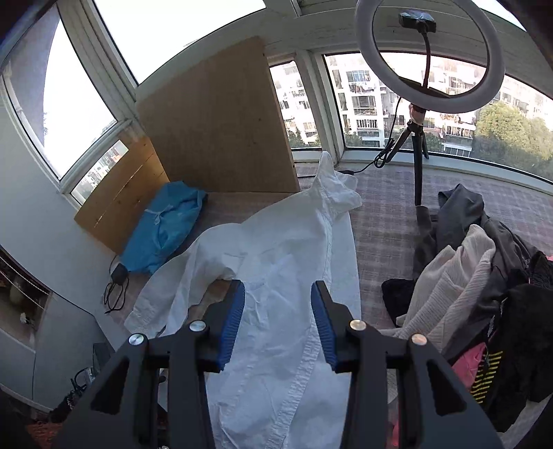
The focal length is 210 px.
extra depth of pixel (94, 220) over pixel (418, 257): 10.4 in
nearer the camera, pixel (370, 279) or pixel (428, 137): Pixel (370, 279)
distance camera to pixel (448, 315): 7.4 in
